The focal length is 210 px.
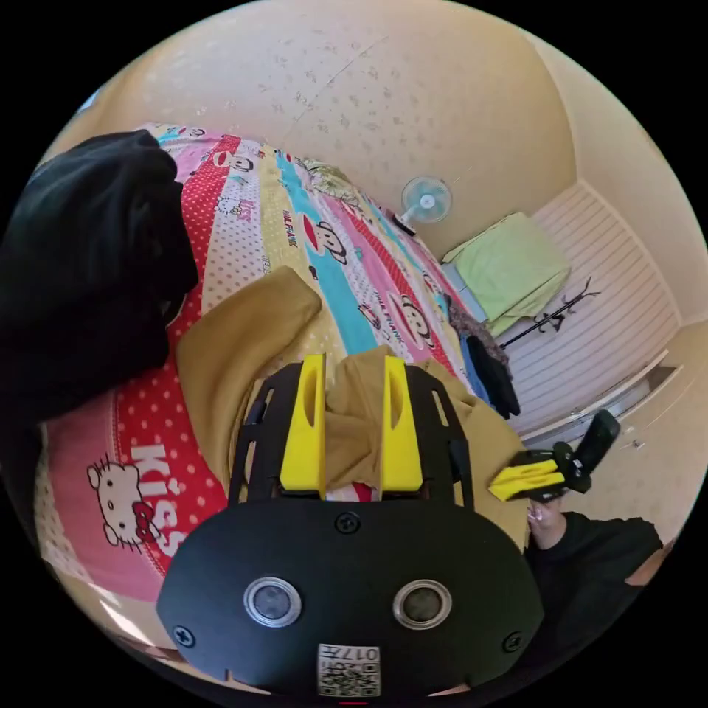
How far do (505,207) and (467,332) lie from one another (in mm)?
1914

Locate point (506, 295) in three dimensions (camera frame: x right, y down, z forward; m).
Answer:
(1.416, -0.625, 1.595)

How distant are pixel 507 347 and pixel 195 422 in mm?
2532

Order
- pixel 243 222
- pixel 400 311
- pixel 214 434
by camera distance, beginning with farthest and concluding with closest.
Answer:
1. pixel 400 311
2. pixel 243 222
3. pixel 214 434

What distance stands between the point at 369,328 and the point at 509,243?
2.19 metres

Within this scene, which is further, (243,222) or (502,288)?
(502,288)

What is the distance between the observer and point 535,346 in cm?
172.1

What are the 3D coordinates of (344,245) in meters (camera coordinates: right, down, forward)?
(-0.032, -0.340, 0.552)

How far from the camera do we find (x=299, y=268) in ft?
1.19

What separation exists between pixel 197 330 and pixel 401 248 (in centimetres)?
99.7

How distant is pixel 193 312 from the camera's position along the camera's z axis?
0.651 ft

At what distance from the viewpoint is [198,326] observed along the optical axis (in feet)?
0.60

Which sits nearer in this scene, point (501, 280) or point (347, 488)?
point (347, 488)

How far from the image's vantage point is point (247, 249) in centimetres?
29.8

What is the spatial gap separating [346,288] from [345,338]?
0.517ft

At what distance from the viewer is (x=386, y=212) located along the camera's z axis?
4.034 ft

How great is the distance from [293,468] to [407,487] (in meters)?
0.04

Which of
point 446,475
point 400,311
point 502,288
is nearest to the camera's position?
point 446,475

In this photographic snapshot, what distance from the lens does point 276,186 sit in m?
0.49

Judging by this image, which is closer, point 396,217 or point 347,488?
point 347,488

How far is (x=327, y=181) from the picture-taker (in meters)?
0.76

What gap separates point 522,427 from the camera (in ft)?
5.96

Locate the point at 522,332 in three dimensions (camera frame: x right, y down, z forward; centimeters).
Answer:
(169.9, -30.2, 170.4)
